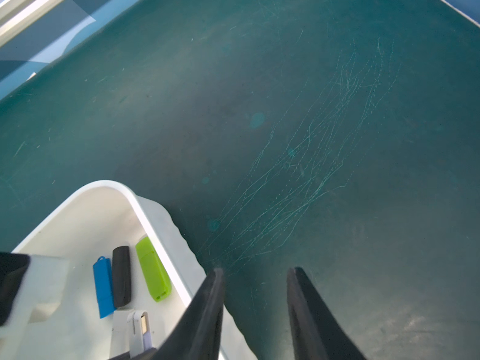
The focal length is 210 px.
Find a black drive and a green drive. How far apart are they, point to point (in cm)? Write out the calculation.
Black drive: at (121, 280), depth ≈ 21.7 cm
Green drive: at (153, 270), depth ≈ 21.1 cm
Offset across the image ≈ 3.8 cm
Depth offset = 21.7 - 21.1 = 0.6 cm
Straight-line distance = √(offset across the image² + depth offset²) = √(3.8² + 0.6²) = 3.8 cm
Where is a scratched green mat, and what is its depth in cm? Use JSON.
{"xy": [307, 121], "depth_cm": 23.0}
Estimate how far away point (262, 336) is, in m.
0.183
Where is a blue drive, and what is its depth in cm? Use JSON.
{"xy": [103, 289], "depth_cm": 21.8}
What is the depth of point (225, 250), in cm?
21.1
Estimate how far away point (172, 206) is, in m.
0.239
